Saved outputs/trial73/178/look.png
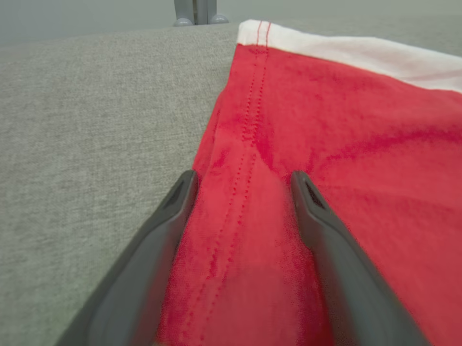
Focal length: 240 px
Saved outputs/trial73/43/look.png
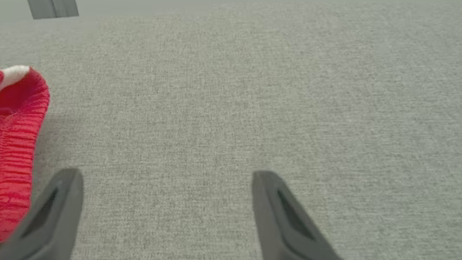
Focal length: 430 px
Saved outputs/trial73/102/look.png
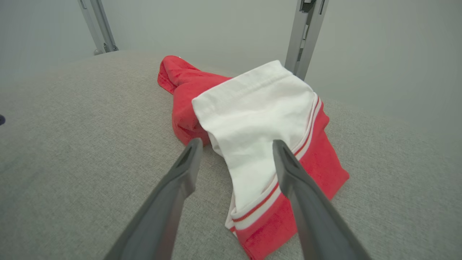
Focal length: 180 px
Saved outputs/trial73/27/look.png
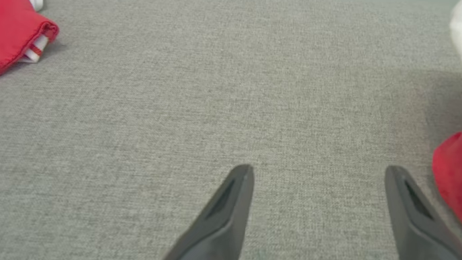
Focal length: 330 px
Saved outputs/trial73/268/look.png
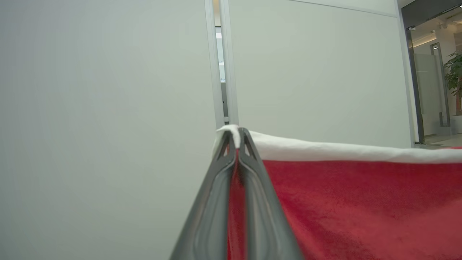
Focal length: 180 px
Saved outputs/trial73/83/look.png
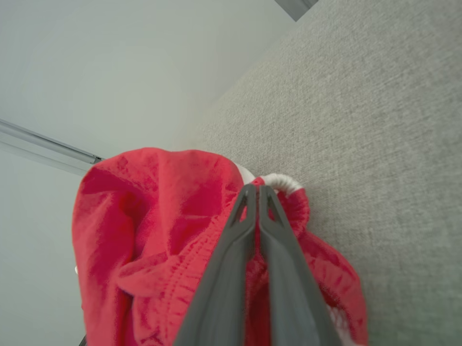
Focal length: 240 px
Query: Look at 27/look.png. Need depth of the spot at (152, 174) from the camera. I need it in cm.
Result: 16.2
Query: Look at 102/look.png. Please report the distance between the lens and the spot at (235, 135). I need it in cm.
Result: 13.9
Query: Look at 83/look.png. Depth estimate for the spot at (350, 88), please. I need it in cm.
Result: 12.8
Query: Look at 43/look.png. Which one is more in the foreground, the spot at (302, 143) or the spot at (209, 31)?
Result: spot at (302, 143)
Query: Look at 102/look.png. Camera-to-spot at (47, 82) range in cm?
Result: 35.0
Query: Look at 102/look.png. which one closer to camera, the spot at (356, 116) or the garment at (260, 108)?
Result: garment at (260, 108)
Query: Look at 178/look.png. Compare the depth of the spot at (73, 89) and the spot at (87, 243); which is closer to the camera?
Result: spot at (87, 243)
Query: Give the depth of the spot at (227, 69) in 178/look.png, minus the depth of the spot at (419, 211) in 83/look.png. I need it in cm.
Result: 5.9
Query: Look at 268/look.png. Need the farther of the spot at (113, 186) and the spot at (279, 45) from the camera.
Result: spot at (279, 45)
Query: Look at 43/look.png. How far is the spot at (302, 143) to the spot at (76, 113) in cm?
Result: 12.8
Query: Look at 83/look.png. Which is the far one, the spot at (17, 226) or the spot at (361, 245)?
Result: spot at (17, 226)
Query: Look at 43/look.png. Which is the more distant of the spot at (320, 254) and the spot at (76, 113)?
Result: spot at (76, 113)
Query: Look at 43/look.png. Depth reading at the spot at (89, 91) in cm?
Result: 26.3
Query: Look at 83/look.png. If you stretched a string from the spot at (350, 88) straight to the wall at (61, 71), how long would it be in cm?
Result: 85.3
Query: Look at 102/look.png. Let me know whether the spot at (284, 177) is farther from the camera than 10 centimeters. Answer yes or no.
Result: no
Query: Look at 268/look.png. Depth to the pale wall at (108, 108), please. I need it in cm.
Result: 55.1
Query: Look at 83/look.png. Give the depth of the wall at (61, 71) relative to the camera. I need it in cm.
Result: 71.8
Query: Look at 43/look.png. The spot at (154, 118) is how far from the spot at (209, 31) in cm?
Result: 12.1
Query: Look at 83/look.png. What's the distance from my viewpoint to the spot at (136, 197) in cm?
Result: 17.3
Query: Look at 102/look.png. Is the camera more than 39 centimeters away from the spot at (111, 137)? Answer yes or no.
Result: no
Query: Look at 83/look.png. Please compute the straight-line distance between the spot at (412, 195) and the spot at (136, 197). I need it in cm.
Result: 16.1
